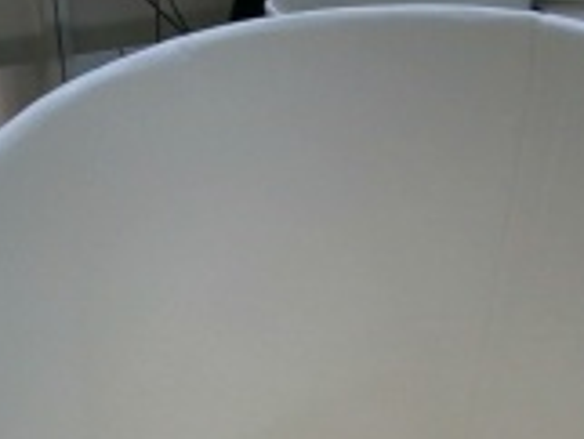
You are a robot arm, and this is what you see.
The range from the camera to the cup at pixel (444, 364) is 12cm.
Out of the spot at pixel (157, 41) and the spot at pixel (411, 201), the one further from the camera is the spot at pixel (157, 41).
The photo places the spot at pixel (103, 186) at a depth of 9cm.
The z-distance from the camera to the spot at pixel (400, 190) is 11cm.
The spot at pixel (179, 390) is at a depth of 10cm.
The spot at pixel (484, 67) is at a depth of 10cm.
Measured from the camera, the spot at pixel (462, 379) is 12cm away.
